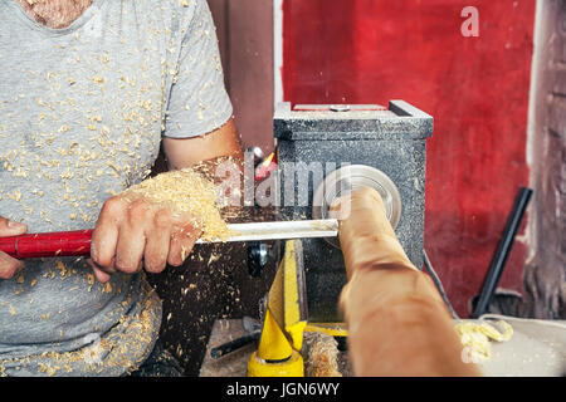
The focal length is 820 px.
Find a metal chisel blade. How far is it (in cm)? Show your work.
Pixel: (281, 230)
Opposite edges: (196, 241), (337, 226)
Size in the image = √((337 - 196)² + (241 - 226)²) = 142 px
True size ≈ 12.5 cm
Depth = focal length × true size / size in the image = 820 × 12.5 / 142 = 72.2 cm
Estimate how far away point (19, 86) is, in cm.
88.7
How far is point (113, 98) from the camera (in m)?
0.936
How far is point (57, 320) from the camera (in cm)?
90.6
